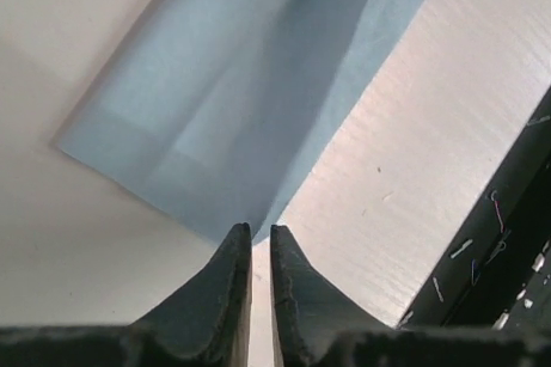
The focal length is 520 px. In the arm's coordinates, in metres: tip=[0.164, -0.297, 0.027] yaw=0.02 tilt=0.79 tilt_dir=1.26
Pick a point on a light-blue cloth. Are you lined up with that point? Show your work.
Light-blue cloth: at (232, 83)
Going straight down, the gripper lands at: (242, 222)
Offset right in the image ≈ -0.003 m
Offset up in the image ≈ 0.044 m
Image right, in the arm's axes = (cos(yaw), sin(yaw)) = (cos(0.02), sin(0.02)) = (1.000, 0.020)
Image up, in the arm's axes = (-sin(yaw), cos(yaw)) = (-0.020, 1.000)
Move = offset right × image right + offset up × image up = -0.003 × (1.000, 0.020) + 0.044 × (-0.020, 1.000) = (-0.004, 0.044) m
Goal = tip + move = (0.164, -0.297) + (-0.004, 0.044) = (0.160, -0.253) m
Distance to move = √((-0.004)² + 0.044²) = 0.044 m
Lined up (within 0.02 m)? 0.044 ≥ 0.02, so no
